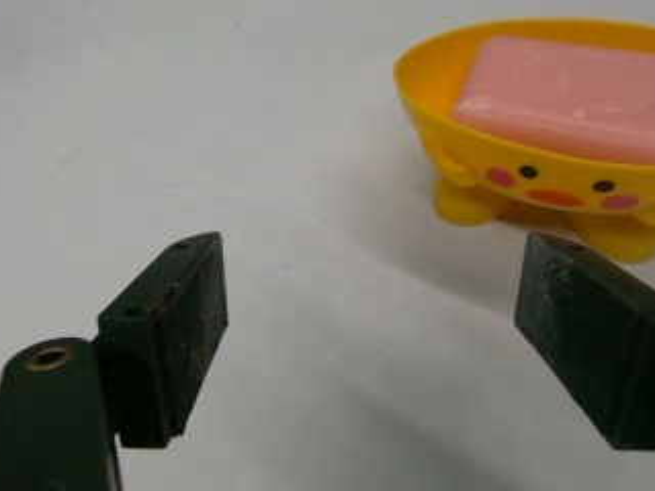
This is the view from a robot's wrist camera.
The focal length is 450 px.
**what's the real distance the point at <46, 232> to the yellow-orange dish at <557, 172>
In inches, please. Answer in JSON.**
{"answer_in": 9.0}

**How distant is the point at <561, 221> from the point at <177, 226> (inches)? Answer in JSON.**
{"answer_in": 6.7}

